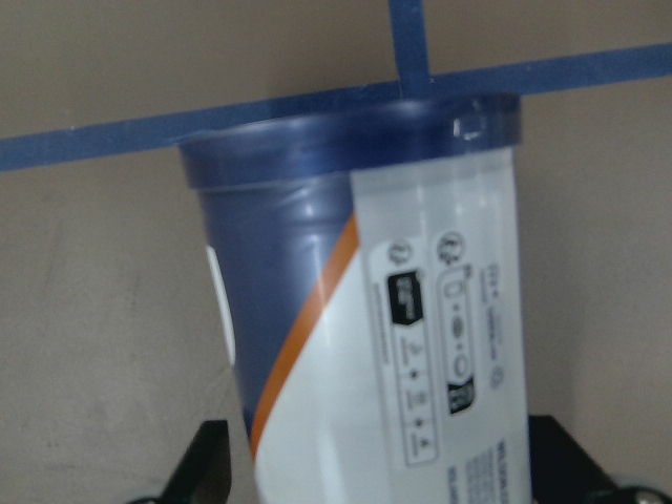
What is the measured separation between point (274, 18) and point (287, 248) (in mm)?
90

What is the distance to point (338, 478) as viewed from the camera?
0.099m

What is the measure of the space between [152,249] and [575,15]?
5.93 inches

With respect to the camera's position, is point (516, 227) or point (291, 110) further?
point (291, 110)

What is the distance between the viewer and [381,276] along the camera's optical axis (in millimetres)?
86

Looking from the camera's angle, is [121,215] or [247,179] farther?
[121,215]

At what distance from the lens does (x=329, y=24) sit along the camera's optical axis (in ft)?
0.479

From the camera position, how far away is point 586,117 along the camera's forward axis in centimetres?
15.3

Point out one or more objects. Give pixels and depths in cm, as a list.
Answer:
- tube (420, 316): 8.8 cm

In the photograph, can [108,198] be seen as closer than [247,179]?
No

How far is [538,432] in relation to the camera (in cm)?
13.6

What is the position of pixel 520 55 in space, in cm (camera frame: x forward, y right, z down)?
(14.9, 5.6, -6.1)

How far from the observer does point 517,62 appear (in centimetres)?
14.9

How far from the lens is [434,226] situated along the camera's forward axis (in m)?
0.086

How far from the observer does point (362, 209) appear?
8.3 cm

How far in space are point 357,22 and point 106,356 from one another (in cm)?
13.7

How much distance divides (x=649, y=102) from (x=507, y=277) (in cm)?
10.0

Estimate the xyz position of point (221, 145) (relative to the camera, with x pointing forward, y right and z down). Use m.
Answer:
(0.088, -0.021, -0.019)
